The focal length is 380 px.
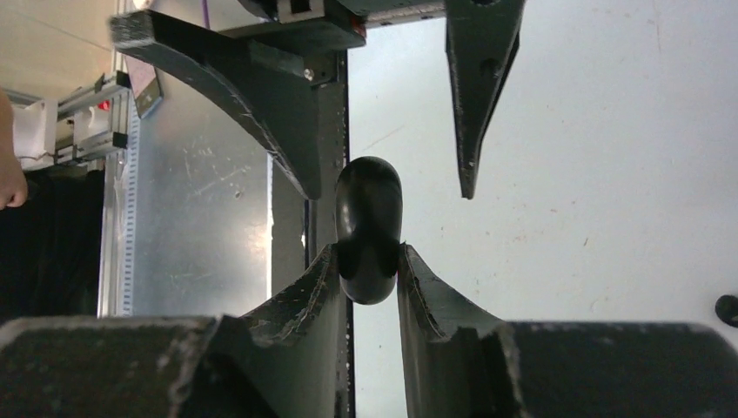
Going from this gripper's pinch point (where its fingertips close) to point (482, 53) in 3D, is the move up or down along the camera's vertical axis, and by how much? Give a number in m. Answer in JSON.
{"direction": "up", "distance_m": 0.068}

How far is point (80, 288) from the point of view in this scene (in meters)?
0.789

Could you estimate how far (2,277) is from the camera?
2.455 ft

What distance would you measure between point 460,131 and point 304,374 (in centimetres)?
11.6

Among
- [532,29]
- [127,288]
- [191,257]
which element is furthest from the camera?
[127,288]

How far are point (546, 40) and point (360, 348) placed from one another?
14.65 inches

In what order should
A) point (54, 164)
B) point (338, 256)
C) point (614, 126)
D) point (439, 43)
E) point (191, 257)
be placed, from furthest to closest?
point (54, 164), point (191, 257), point (439, 43), point (614, 126), point (338, 256)

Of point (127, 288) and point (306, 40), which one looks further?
point (127, 288)

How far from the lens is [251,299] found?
1.681 ft

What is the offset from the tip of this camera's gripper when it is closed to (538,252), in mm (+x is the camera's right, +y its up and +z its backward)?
(153, -21, -192)

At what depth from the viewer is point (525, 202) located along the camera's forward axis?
351mm

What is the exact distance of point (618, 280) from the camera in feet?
1.013

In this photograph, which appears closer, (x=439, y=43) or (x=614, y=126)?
(x=614, y=126)

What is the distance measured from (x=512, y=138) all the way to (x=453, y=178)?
0.069 metres

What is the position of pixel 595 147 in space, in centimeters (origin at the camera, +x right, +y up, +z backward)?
(19.6, 5.5, -32.5)

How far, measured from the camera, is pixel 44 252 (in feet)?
2.633

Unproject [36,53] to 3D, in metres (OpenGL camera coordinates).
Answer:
(-0.981, 0.458, -1.084)

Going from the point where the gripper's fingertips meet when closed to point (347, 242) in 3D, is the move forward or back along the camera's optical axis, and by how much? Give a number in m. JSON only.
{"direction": "back", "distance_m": 0.019}

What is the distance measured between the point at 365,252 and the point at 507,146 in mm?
278

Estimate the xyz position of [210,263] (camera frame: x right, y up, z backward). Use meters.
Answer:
(-0.244, -0.080, -0.562)

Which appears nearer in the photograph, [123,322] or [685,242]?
[123,322]

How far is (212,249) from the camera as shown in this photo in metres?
0.561

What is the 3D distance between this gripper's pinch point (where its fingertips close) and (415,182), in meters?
0.267

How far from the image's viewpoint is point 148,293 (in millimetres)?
637

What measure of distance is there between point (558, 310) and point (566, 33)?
25.4 cm

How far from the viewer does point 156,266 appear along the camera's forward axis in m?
0.632

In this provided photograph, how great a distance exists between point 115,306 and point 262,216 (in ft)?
1.329
